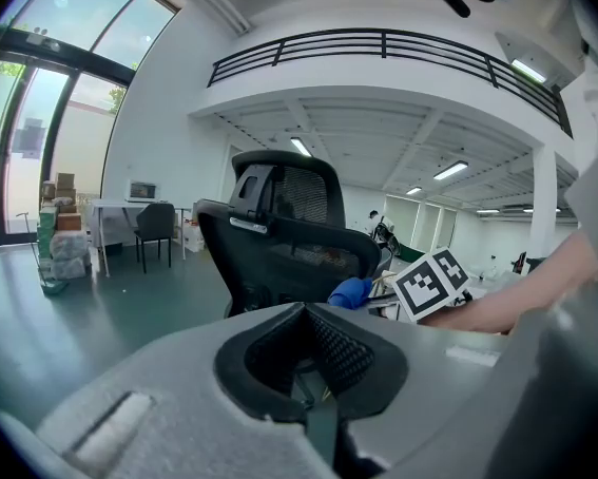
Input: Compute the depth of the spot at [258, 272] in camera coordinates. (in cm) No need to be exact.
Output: 47 cm from the camera.
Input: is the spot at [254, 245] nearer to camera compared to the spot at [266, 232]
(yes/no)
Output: No.
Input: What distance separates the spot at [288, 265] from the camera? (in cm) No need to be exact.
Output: 39 cm.
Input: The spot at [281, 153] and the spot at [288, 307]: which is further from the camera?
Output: The spot at [281, 153] is the farther one.
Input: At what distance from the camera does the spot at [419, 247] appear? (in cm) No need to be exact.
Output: 454 cm, roughly.
